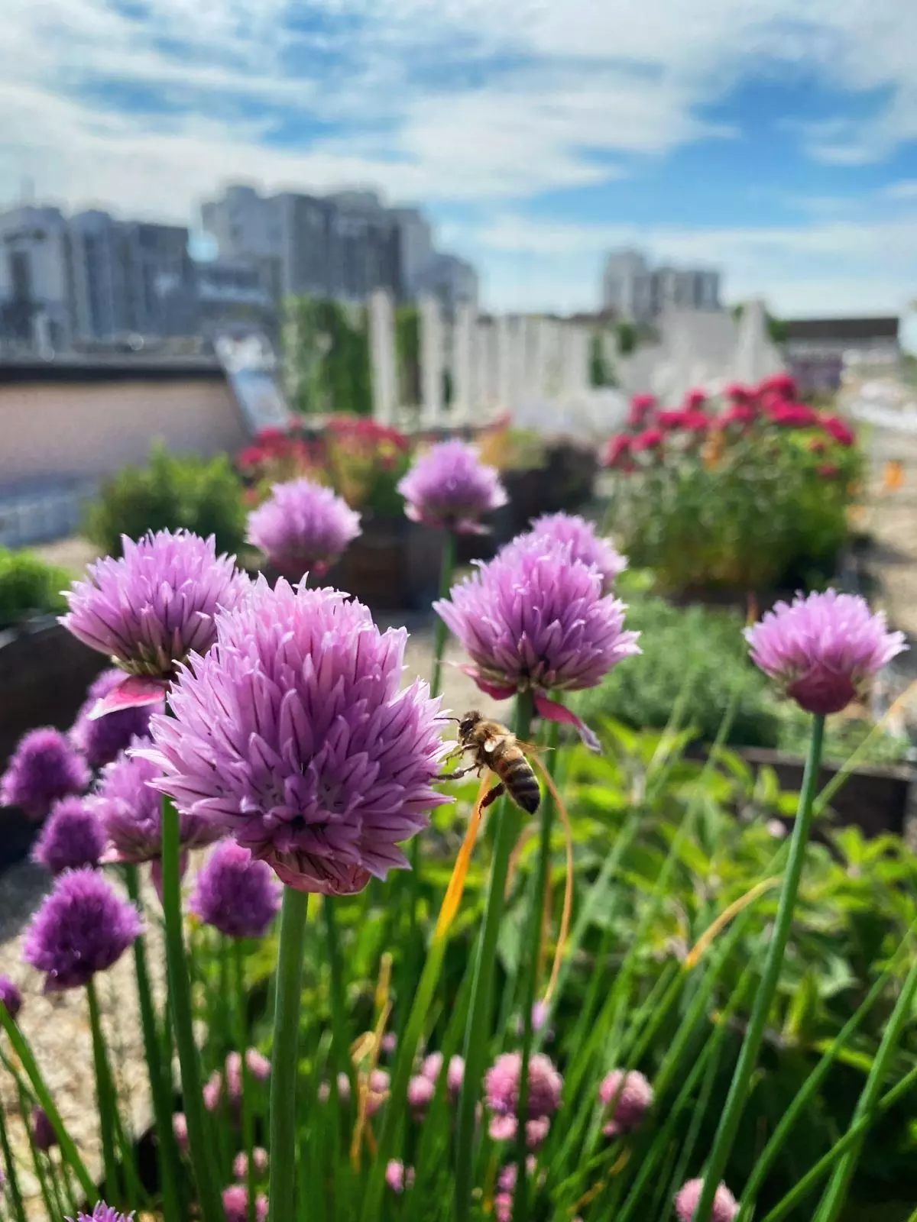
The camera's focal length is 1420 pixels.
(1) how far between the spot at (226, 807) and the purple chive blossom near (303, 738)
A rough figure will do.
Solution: 14 mm
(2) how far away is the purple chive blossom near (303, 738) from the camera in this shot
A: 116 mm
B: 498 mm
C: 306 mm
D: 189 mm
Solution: D
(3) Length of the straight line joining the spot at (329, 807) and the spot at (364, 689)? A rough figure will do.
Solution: 16 mm
